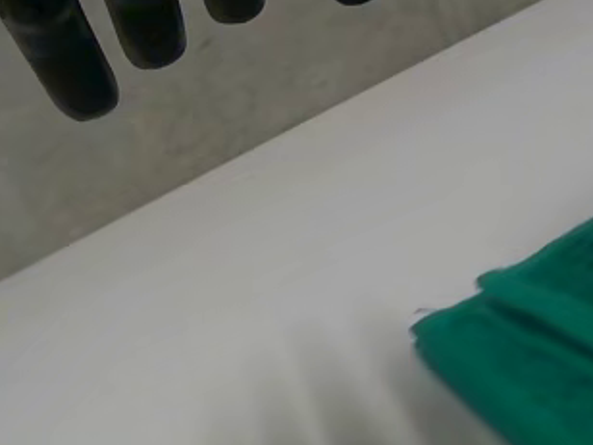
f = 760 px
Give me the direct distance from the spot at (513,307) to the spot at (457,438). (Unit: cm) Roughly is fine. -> About 6 centimetres.
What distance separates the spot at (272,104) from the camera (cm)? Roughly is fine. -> About 71 centimetres.
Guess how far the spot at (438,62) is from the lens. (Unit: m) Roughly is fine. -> About 0.68 metres.
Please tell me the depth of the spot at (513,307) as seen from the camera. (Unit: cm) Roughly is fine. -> About 27 centimetres.
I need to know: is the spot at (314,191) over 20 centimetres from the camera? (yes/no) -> Yes.
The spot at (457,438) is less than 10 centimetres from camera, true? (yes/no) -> No.
